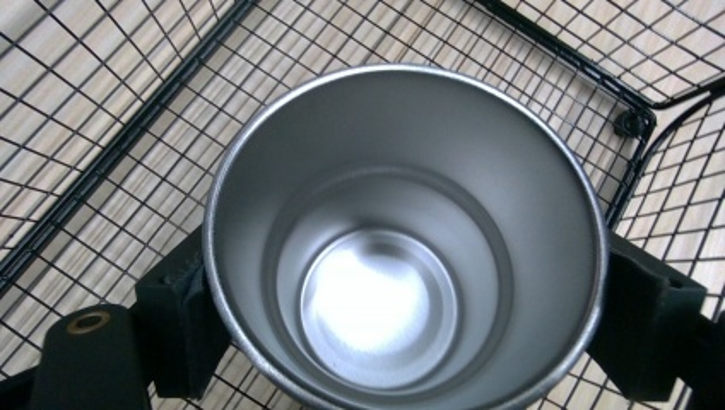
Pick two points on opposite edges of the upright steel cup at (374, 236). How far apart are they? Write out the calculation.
Physical size: about 7.0 cm
Edge pixels: (204, 236), (604, 236)
Size in pixels = 604 - 204 = 400 px
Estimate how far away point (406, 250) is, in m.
0.115
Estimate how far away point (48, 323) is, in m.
0.148
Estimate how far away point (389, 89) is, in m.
0.081
